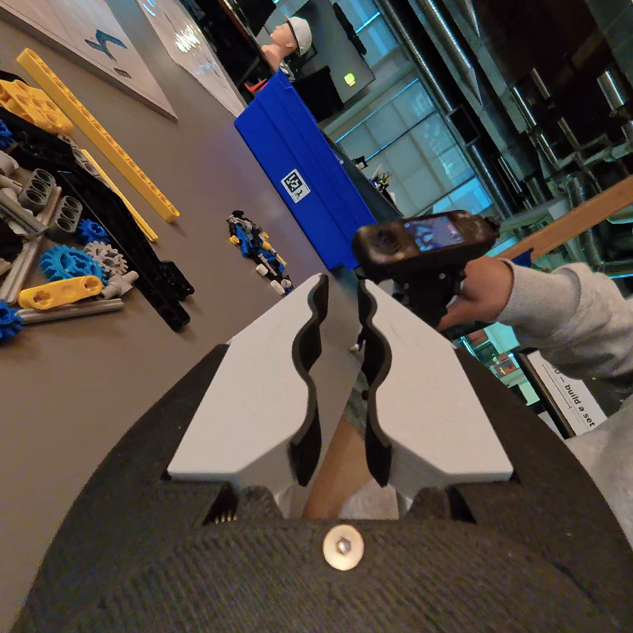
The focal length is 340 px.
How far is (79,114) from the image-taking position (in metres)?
0.201

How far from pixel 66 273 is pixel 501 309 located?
33.1 cm

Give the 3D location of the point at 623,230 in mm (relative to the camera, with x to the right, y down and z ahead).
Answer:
(2870, -807, 2902)

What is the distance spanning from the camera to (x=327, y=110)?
244.6cm

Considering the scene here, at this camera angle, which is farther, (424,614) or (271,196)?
(271,196)

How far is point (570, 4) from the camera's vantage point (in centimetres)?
278.9

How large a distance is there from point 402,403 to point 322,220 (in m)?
0.468

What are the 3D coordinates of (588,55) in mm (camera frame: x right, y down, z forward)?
(2410, -2314, 2773)

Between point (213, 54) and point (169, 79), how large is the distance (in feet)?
1.336

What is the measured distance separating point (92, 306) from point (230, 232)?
172mm

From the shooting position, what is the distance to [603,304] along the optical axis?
0.909 ft

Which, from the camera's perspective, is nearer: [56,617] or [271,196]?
[56,617]

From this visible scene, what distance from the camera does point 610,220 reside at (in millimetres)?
2686

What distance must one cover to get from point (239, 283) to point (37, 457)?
0.174 m

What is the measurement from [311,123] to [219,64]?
35.6cm

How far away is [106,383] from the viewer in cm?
13.4

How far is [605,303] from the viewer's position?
0.277 m

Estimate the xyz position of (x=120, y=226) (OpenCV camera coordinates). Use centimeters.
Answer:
(-9.7, -4.5, 18.1)

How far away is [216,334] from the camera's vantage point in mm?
205

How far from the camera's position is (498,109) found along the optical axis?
4.259 m
